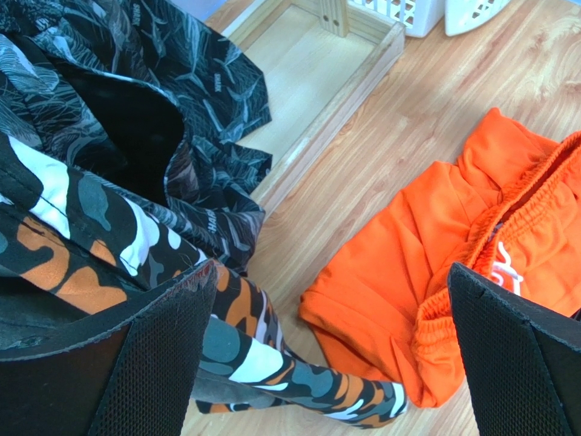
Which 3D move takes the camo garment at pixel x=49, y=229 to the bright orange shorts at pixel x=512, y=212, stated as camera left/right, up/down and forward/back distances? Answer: right by 31.1 cm, up by 1.3 cm, forward by 30.2 cm
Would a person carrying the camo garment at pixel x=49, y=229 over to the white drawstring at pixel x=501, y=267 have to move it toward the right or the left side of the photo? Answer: right
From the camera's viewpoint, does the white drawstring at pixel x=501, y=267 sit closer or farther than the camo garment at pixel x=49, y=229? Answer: farther
